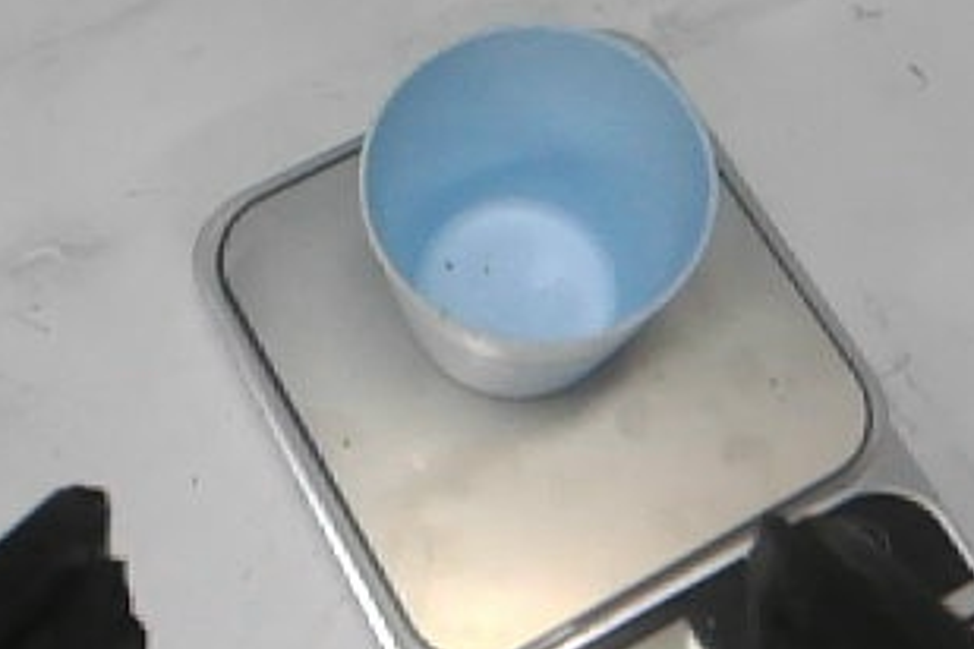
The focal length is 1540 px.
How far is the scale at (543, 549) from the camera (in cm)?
39.7
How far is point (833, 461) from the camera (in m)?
0.393
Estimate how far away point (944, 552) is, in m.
0.401
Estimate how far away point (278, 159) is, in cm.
45.8
